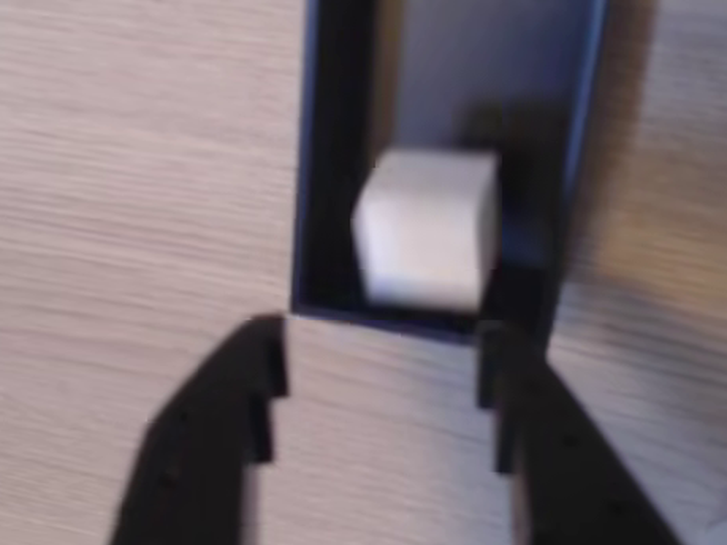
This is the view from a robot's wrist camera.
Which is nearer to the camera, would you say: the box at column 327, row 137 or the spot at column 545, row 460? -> The spot at column 545, row 460.
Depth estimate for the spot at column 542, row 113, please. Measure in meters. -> 0.139 meters.
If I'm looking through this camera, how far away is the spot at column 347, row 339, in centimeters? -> 17.7 centimeters.
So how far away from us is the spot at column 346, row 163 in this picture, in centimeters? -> 14.5 centimeters.
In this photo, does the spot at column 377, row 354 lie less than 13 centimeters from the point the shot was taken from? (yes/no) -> No.
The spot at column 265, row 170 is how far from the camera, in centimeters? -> 16.1 centimeters.
